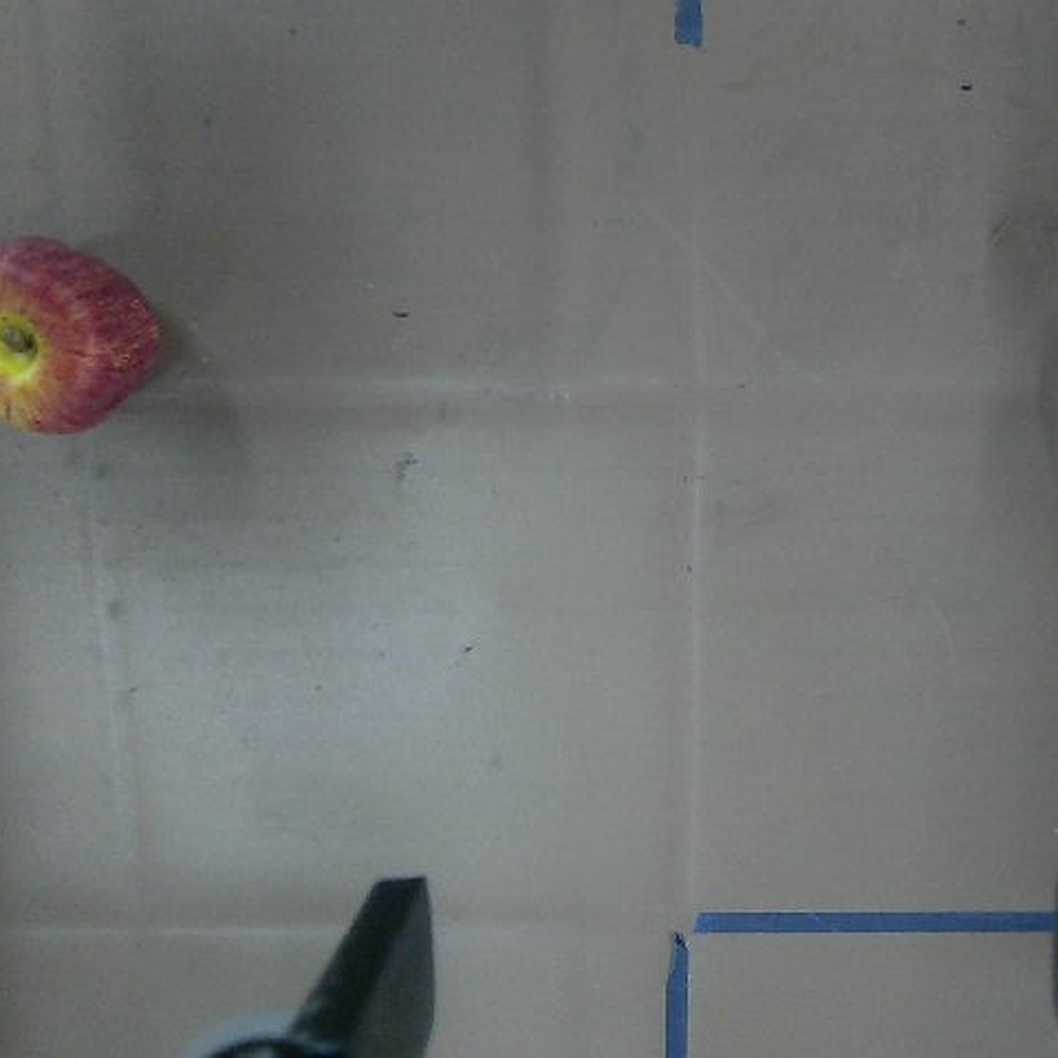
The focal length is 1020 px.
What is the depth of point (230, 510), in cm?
42.2
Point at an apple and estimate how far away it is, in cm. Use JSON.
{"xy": [56, 336], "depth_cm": 35.0}
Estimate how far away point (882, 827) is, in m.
0.452
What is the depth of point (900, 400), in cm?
41.6
